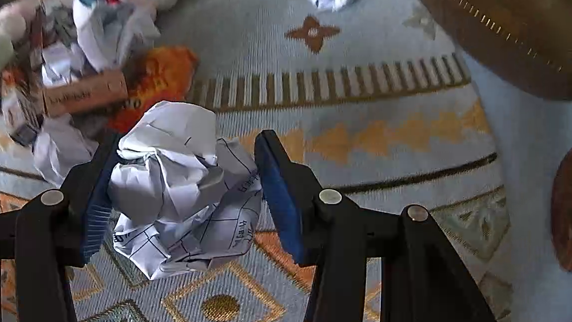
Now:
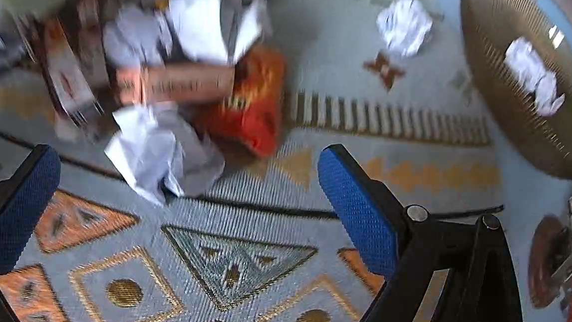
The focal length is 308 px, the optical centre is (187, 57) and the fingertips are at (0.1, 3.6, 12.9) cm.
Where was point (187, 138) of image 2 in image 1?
[70, 138]
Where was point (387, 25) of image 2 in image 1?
out of view
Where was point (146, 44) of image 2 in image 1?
[64, 70]
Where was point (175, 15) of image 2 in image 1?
[79, 42]
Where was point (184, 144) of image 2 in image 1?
[61, 143]
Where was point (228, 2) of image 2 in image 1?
[115, 18]
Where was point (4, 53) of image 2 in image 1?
out of view
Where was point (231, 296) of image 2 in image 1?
[140, 276]
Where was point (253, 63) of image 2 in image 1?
[150, 64]
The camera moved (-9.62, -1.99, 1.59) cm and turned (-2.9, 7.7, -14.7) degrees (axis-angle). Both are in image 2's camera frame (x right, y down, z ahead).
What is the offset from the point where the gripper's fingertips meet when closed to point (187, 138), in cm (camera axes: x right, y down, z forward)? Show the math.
In image 1: (70, 138)
Lens distortion: small
Without the rotation = (70, 138) rotated by (2.9, -7.7, 14.7) degrees = (5, 87)
Disparity in x = 5 - 187 = -182 px
Pixels from centre = 5 - 187 = -182 px
Depth = (focal length * move right - pixels from centre * move ahead) / disparity = (308 * (-9.62) - (-182) * 1.59) / (-182) = (-2962.96 - (-289.38)) / (-182) = -2673.58 / (-182) = 14.7 cm
Right of the camera = (x - centre x) * depth / focal length = (187 - 187) * 14.7 / 308 = 0.0 cm
Down from the camera = (y - centre y) * depth / focal length = (138 - 57) * 14.7 / 308 = 3.9 cm
From the fingertips = (right, down, depth) - fingertips = (0.0, 3.9, 14.7) - (0.1, 3.6, 12.9) = (-0.1, 0.3, 1.8) cm
Between the fingers? no
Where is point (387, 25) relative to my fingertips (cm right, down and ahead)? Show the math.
In image 1: out of view, so can't triangulate
Depth: about 23.4 cm
Right of the camera: about 17.9 cm
Down from the camera: about -2.9 cm
From the fingertips = (right, down, depth) - fingertips = (17.9, -2.9, 23.4) - (0.1, 3.6, 12.9) = (17.8, -6.5, 10.5) cm
Between the fingers? no
